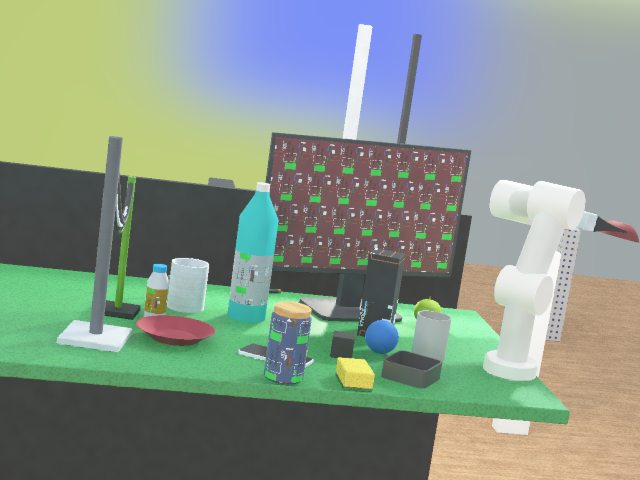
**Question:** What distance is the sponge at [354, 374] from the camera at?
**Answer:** Close to 7.5 feet.

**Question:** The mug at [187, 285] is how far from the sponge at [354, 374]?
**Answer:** Roughly 1.8 feet in a straight line.

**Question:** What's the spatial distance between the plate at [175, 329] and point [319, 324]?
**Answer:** About 1.2 feet, straight-line.

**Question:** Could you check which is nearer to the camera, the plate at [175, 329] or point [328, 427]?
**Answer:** I'd say the plate at [175, 329].

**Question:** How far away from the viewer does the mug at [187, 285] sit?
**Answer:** Looks like 8.7 feet.

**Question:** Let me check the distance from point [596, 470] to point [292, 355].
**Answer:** Looks like 7.6 feet.

